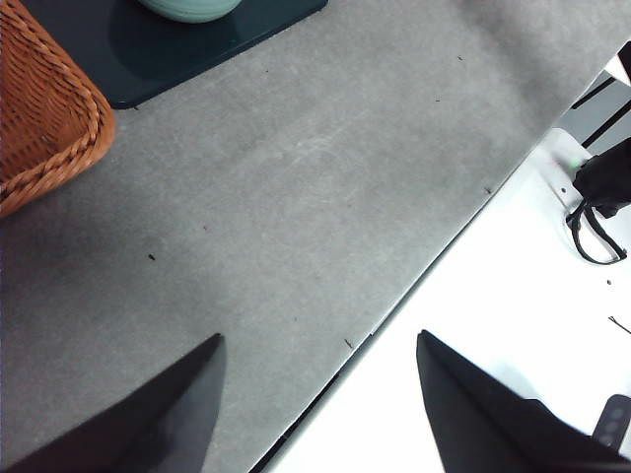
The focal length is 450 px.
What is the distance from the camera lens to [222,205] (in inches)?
13.68

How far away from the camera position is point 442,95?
47.2 cm

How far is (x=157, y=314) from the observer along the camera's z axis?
0.30 meters

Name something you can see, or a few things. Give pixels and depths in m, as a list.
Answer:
- basket [44,118]: 0.301 m
- table [295,177]: 0.378 m

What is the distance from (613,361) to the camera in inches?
16.82

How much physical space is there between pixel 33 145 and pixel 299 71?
227mm

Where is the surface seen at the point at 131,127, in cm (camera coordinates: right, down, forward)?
(-14.6, -8.4, 34.4)

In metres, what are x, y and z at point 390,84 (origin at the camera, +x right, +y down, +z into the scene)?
(0.069, -0.154, 0.453)

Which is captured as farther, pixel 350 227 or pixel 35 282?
pixel 350 227

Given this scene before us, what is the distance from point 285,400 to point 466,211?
0.801 feet

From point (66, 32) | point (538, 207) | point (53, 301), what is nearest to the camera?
point (53, 301)

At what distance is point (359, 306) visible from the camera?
1.177ft

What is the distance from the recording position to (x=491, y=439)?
0.08 m

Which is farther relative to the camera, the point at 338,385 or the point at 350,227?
the point at 350,227

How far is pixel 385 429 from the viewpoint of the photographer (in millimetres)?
333

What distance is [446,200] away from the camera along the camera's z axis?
0.43m

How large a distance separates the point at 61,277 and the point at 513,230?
1.273ft

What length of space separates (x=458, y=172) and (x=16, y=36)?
0.37 meters
